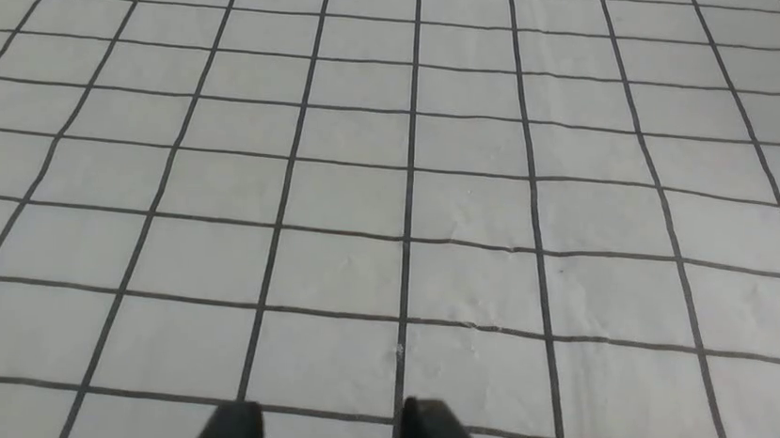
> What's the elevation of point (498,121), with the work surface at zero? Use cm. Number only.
0.0
